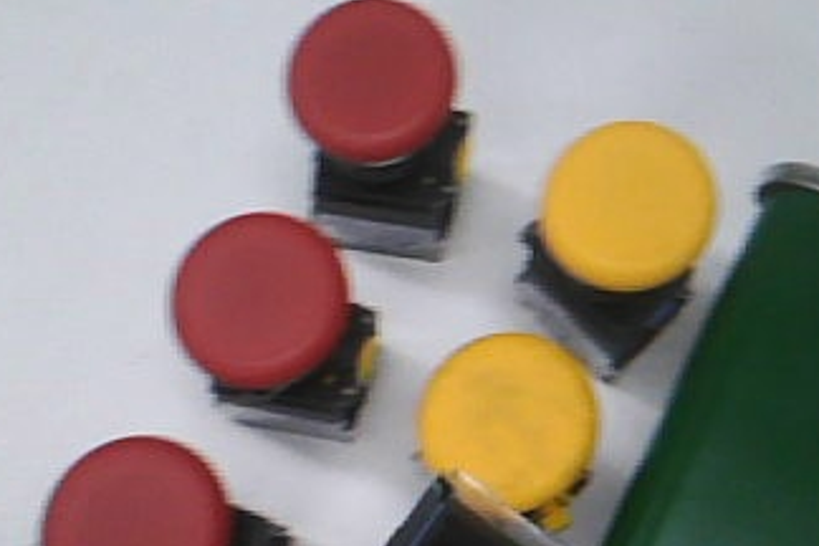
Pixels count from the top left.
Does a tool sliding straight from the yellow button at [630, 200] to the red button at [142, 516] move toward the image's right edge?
no

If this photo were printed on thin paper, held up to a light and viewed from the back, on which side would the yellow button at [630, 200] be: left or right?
left

